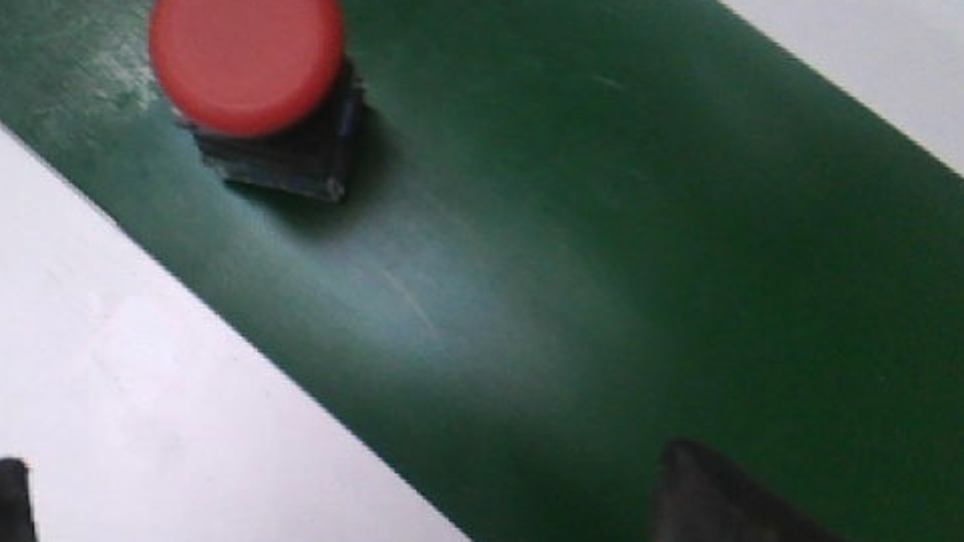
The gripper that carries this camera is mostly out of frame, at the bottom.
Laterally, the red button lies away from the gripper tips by 0.022 m to the left.
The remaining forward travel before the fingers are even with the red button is 0.101 m.
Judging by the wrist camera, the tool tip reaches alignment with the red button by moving up.
